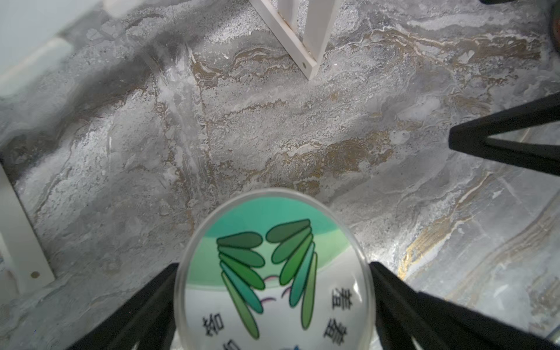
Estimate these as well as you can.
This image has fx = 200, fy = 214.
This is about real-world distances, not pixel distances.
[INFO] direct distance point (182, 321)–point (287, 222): 2.1 in.
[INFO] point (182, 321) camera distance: 3.0 in.
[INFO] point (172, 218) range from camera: 6.7 in.
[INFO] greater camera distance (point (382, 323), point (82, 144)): Point (82, 144).
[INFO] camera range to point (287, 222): 3.2 in.
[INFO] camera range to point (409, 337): 3.0 in.
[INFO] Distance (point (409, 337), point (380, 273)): 0.9 in.
